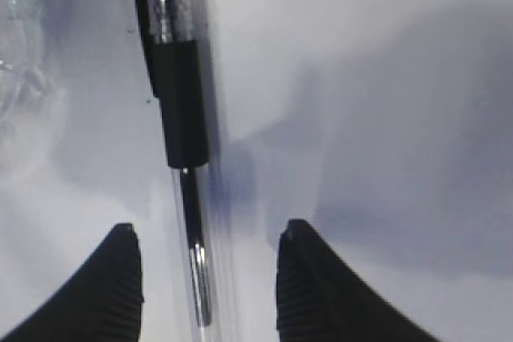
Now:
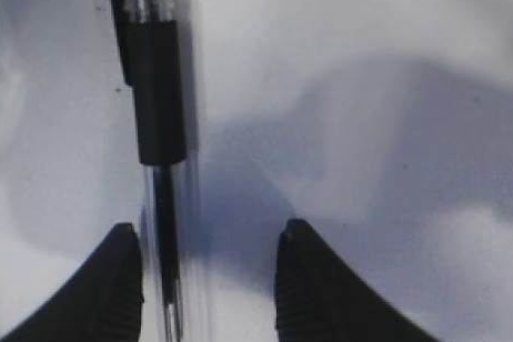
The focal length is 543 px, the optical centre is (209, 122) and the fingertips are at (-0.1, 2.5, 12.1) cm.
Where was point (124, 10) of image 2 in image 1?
[150, 33]
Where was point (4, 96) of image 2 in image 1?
[53, 107]
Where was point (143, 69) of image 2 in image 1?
[168, 83]
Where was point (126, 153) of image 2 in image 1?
[158, 155]
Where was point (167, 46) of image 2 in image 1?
[187, 63]
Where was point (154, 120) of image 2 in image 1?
[178, 128]
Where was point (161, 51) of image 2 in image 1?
[182, 68]
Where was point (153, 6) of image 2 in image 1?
[175, 28]
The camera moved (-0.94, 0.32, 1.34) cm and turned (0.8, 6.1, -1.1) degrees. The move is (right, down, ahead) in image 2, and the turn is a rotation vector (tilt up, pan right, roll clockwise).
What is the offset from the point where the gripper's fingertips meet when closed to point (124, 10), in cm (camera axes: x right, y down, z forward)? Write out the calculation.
In image 1: (150, 33)
Lens distortion: small
Without the rotation = (150, 33) rotated by (-0.8, -6.1, 1.1) degrees = (92, 38)
Disparity in x = 92 - 124 = -32 px
Pixels from centre = 92 - 209 = -117 px
Depth = (focal length · move right - pixels from centre · move ahead) / disparity = (543 · (-0.94) - (-117) · 1.34) / (-32) = (-510.42 - (-156.78)) / (-32) = -353.64 / (-32) = 11.1 cm
Right of the camera = (x - centre x) · depth / focal length = (124 - 209) · 11.1 / 543 = -1.7 cm
Down from the camera = (y - centre y) · depth / focal length = (10 - 122) · 11.1 / 543 = -2.3 cm
From the fingertips = (right, down, depth) - fingertips = (-1.7, -2.3, 11.1) - (-0.1, 2.5, 12.1) = (-1.6, -4.8, -1.0) cm
If I closed now, would that point be between the fingertips? no
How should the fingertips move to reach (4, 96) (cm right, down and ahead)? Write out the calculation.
In image 1: (53, 107)
Lens distortion: small, but there's too little parallax to triangulate reliably
Depth ≈ 12.8 cm
Right of the camera = (x - centre x) · depth / focal length = (4 - 209) · 12.8 / 543 = -4.8 cm
Down from the camera = (y - centre y) · depth / focal length = (96 - 122) · 12.8 / 543 = -0.6 cm
From the fingertips = (right, down, depth) - fingertips = (-4.8, -0.6, 12.8) - (-0.1, 2.5, 12.1) = (-4.7, -3.1, 0.7) cm
If I closed now, would that point be between the fingertips? no
